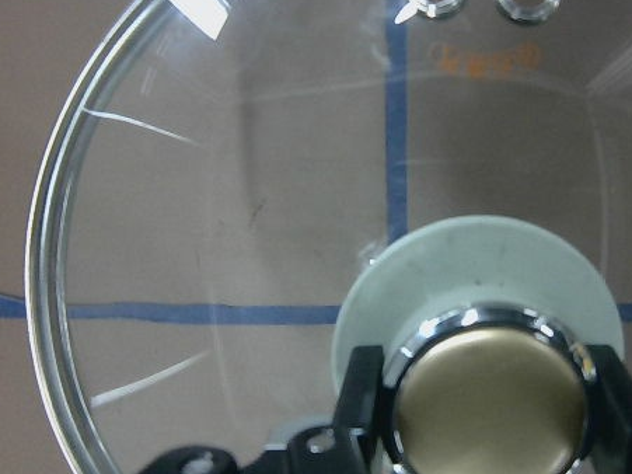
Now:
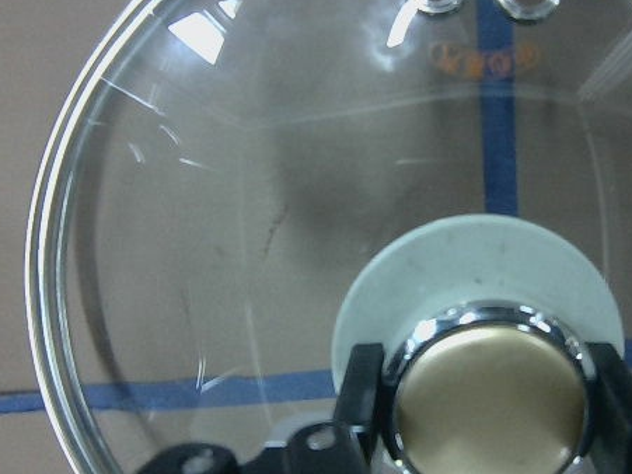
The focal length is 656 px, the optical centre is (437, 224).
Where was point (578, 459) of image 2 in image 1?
moved
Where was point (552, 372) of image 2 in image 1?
moved
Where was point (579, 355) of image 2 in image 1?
moved
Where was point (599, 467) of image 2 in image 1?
on the gripper
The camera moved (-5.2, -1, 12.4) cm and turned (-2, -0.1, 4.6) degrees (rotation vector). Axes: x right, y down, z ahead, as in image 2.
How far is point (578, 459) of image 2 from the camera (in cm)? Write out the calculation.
Match in image 1: it moved, so can't triangulate
Depth by eye ≈ 13.5 cm
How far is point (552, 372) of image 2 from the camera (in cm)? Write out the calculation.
Match in image 1: it moved, so can't triangulate
Depth by eye ≈ 13.1 cm
